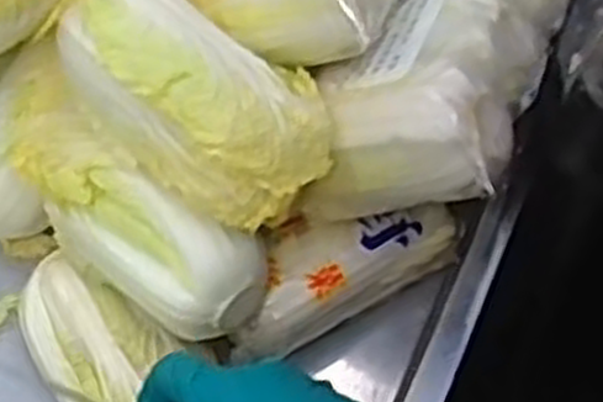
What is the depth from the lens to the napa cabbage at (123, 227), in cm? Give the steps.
Opposite edges: (9, 143), (257, 312)
Physical span across the line of sight ≈ 14.8 cm
Apparent span = √((257 − 9)² + (312 − 143)²) = 300 px
Focal length ≈ 980 px
Depth = focal length × physical span / apparent span = 980 × 14.8 / 300 = 48.3 cm
